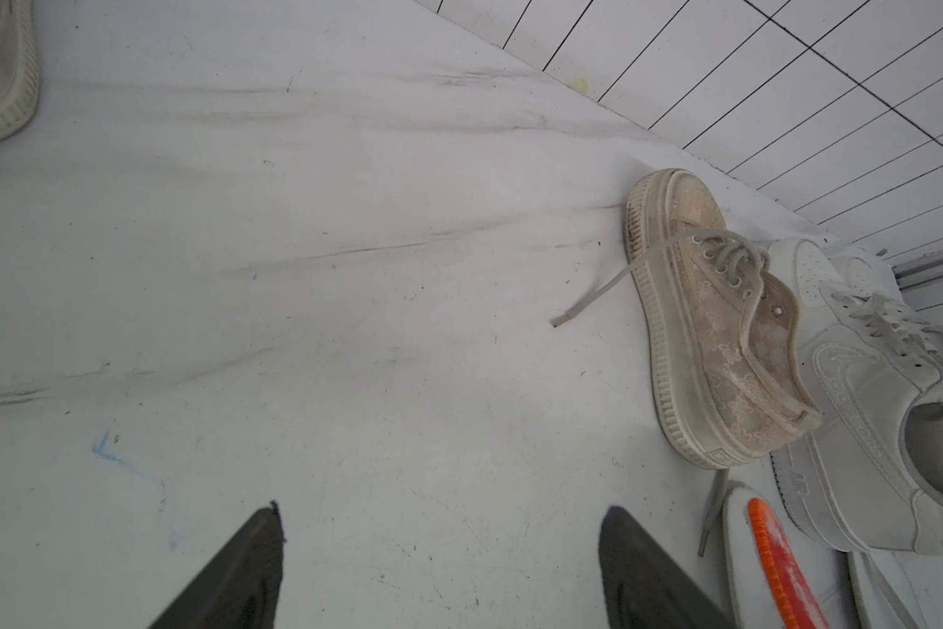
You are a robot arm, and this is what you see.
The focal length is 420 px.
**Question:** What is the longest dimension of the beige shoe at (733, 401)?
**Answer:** ~22.6cm

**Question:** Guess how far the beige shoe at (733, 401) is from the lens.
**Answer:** ~29.2cm

